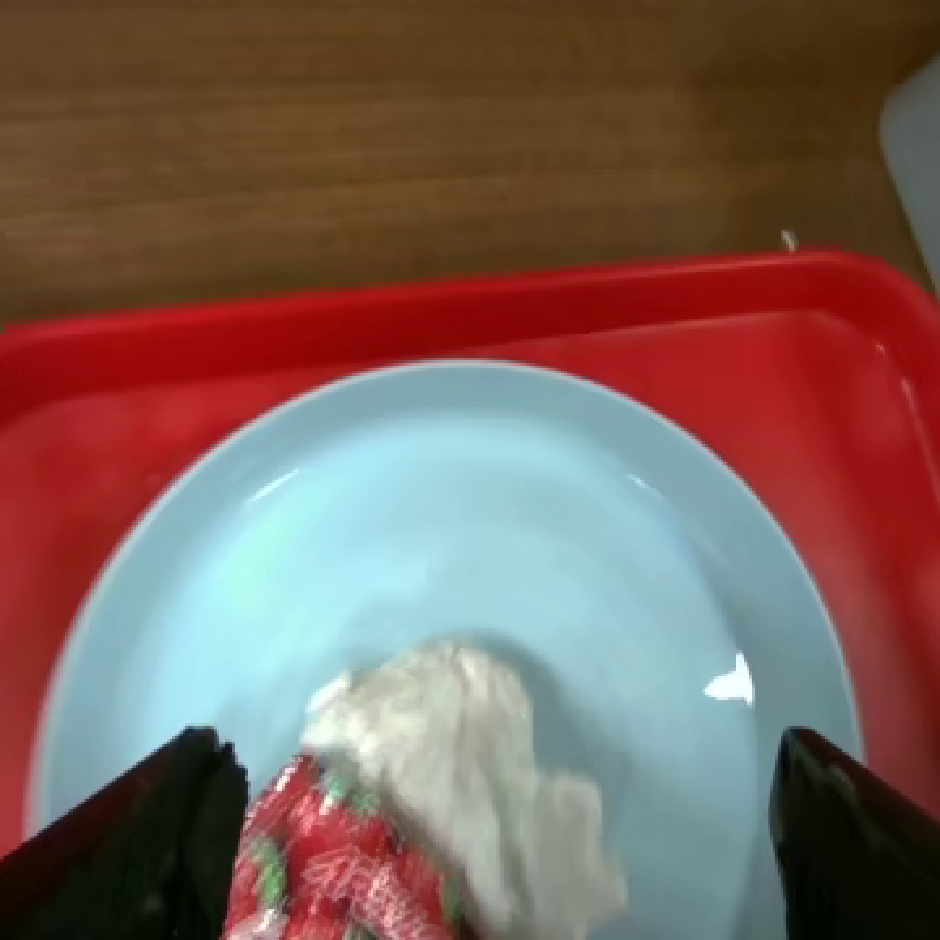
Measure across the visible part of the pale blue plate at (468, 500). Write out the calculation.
True size ~ 17.7 cm
Edge pixels: (112, 564), (853, 707)
Apparent size = sqrt((853 - 112)**2 + (707 - 564)**2) = 755 px
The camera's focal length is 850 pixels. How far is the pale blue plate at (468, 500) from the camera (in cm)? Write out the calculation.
Depth = focal length * true size / apparent size = 850 * 17.7 / 755 = 19.9 cm
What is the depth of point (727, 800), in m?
0.21
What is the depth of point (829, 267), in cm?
25.4
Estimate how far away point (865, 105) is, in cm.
29.7
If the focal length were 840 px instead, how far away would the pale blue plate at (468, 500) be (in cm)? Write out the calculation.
Depth = focal length * true size / apparent size = 840 * 17.7 / 755 = 19.7 cm
